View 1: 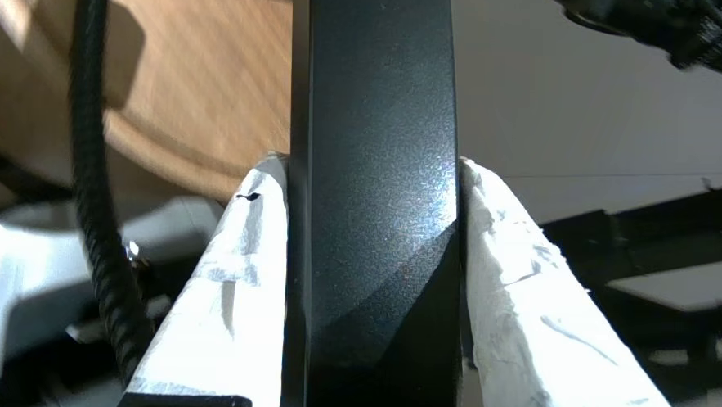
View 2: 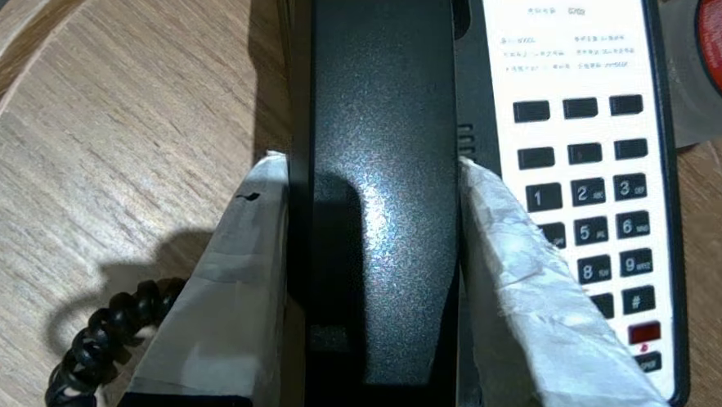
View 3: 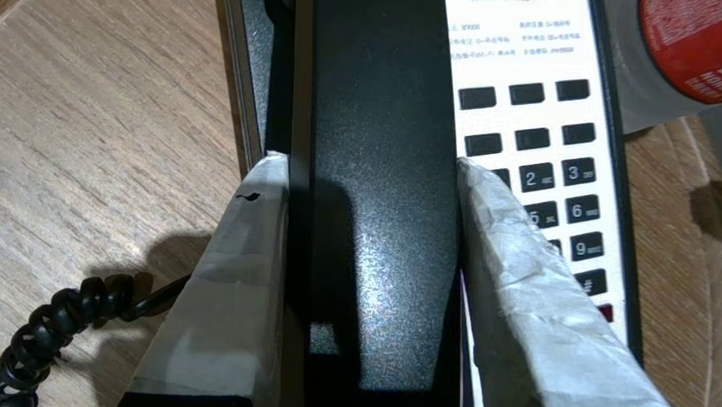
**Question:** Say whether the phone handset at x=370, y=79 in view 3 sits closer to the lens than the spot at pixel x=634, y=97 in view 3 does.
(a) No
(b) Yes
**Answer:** (b) Yes

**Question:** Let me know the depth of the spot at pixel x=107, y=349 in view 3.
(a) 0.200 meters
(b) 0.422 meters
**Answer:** (a) 0.200 meters

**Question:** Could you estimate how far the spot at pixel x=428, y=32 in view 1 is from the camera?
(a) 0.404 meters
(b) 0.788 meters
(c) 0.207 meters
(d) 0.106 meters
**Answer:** (d) 0.106 meters

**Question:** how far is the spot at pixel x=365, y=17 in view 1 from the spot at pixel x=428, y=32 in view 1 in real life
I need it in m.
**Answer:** 0.013 meters

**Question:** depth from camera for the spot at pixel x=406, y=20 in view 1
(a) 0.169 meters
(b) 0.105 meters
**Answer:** (b) 0.105 meters

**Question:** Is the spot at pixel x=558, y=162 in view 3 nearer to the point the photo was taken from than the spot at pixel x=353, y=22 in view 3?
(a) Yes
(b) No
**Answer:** (b) No

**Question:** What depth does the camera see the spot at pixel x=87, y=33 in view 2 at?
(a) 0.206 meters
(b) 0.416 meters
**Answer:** (a) 0.206 meters

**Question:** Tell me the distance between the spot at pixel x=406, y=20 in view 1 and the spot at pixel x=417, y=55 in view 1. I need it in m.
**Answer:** 0.008 meters

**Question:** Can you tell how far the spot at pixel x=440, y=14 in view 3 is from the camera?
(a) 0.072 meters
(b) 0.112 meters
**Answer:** (b) 0.112 meters

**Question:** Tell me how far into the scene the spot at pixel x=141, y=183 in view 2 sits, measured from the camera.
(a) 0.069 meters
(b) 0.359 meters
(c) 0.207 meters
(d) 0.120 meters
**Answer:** (c) 0.207 meters

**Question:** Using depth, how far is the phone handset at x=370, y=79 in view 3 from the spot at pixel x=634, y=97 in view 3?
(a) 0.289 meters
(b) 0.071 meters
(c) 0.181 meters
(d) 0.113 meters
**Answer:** (c) 0.181 meters

